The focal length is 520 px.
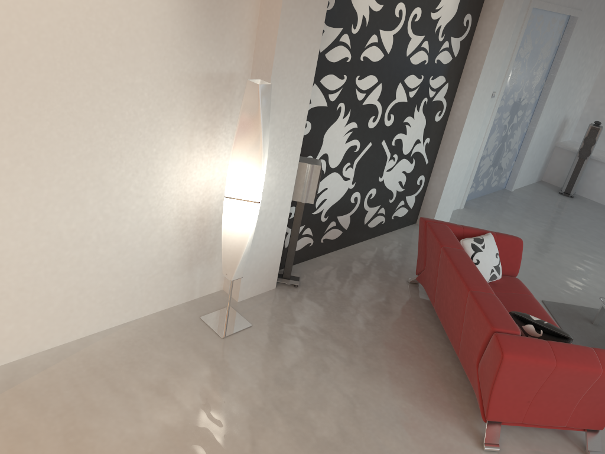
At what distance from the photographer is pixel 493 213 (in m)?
6.90

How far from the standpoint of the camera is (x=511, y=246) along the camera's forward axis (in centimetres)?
450

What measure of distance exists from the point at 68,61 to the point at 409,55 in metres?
2.97

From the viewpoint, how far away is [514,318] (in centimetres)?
337

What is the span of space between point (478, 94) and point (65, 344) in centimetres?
446

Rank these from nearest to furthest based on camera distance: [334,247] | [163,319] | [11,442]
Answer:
1. [11,442]
2. [163,319]
3. [334,247]

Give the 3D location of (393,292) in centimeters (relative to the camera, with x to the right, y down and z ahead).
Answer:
(82, 59, 468)

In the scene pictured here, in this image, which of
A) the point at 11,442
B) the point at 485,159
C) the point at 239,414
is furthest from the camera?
the point at 485,159

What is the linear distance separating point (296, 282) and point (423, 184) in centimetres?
220

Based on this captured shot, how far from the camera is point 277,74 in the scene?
11.1 feet

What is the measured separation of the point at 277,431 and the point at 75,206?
1.76m

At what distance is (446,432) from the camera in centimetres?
330

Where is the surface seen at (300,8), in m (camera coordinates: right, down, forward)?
(-0.01, -1.37, 3.28)

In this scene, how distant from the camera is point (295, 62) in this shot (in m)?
3.45

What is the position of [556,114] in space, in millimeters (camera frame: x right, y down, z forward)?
(3796, -1671, 7820)

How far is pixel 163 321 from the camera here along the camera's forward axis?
3.77 metres

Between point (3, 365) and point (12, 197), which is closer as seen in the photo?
point (12, 197)

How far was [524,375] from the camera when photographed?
121 inches

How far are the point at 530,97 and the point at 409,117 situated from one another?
297cm

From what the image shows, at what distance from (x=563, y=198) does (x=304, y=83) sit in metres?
5.96

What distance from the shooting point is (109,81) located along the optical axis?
2.84 meters

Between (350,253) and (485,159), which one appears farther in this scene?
(485,159)

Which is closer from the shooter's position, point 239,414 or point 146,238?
point 239,414
